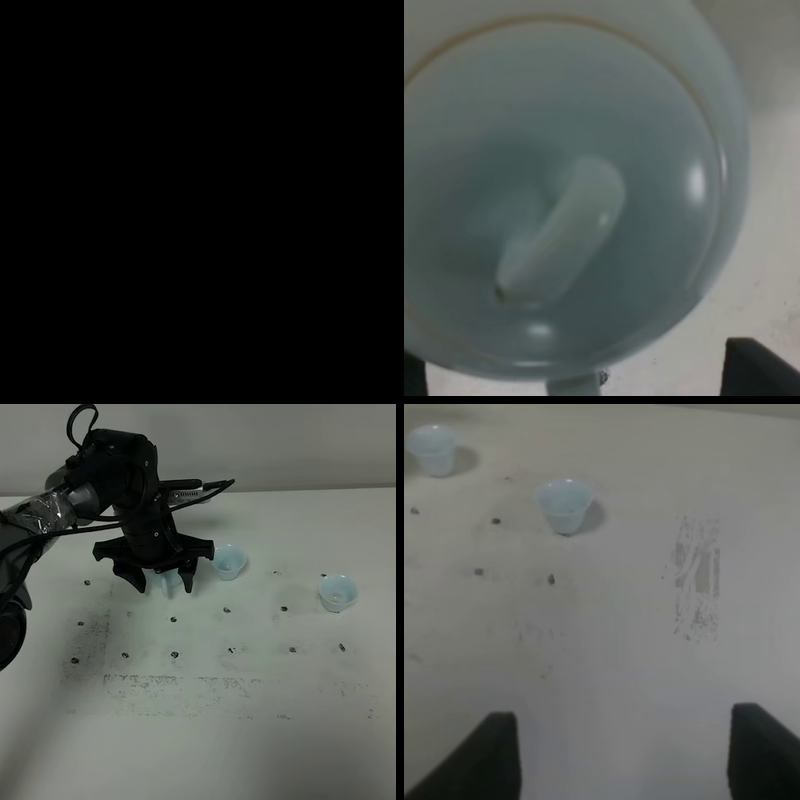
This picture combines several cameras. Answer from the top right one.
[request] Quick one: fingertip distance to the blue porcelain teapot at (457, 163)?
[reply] About 7.0 cm
